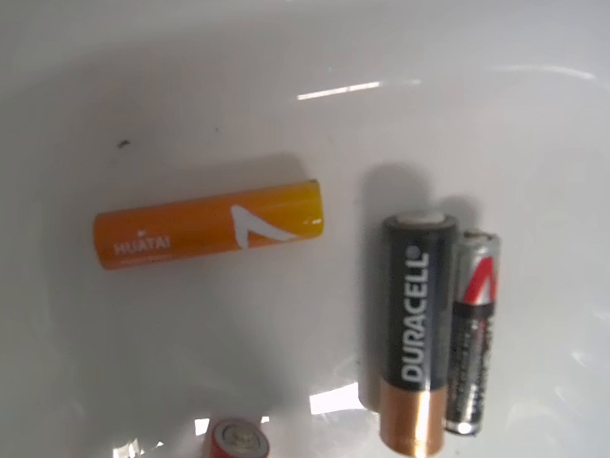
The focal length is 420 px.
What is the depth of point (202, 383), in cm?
9.6
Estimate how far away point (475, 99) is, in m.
0.079
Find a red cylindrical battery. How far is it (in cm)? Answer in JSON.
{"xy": [239, 447], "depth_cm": 9.3}
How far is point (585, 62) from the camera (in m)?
0.077
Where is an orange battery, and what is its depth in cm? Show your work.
Position in the image: (264, 216)
Edges: (94, 244), (322, 207)
Size in pixels = √((322 − 94)² + (244 − 207)²) = 231 px
Physical size ≈ 4.5 cm
Distance = focal length × physical size / size in pixels = 420 × 4.5 / 231 = 8.2 cm
